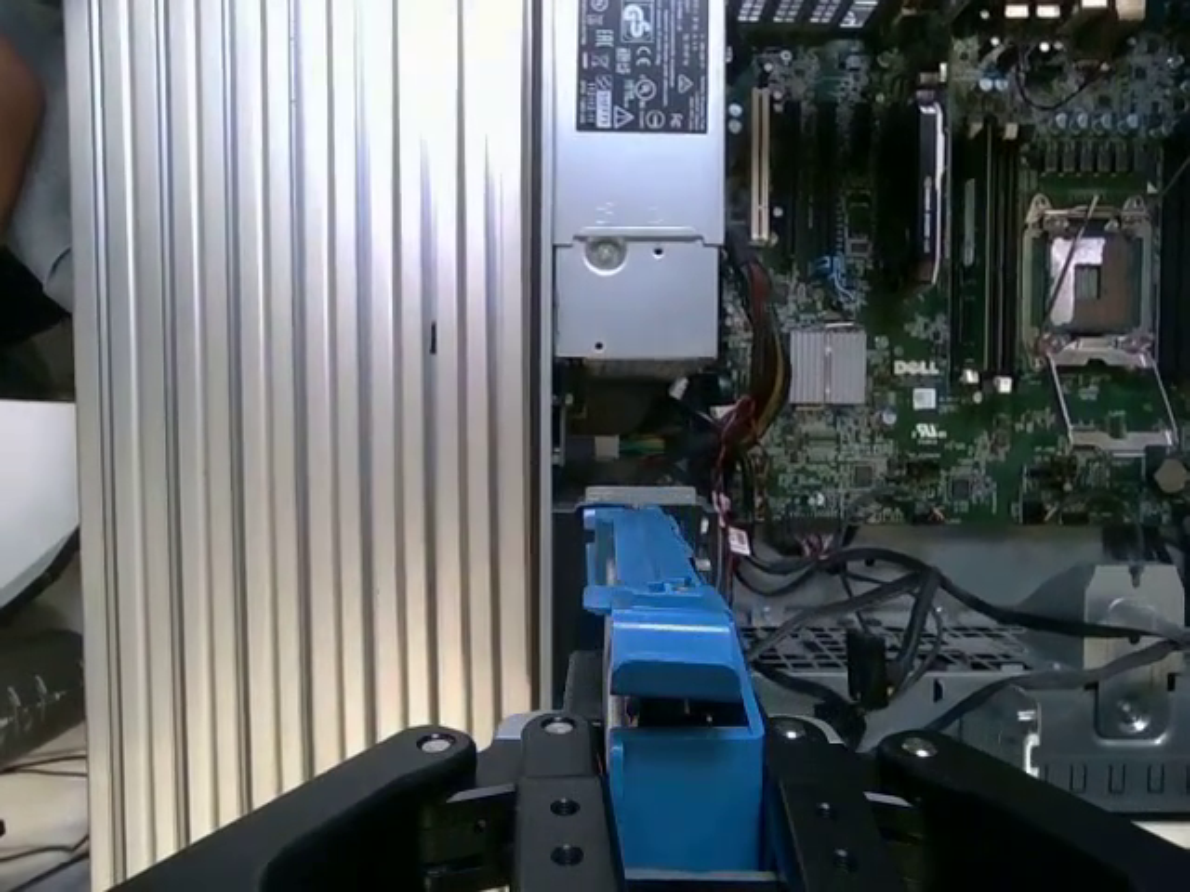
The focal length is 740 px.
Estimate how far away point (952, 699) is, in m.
0.36
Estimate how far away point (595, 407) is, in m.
0.35
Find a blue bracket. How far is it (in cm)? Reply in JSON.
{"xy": [688, 781], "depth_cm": 10.2}
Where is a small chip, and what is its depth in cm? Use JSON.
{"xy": [923, 394], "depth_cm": 43.9}
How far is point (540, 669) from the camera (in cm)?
28.8
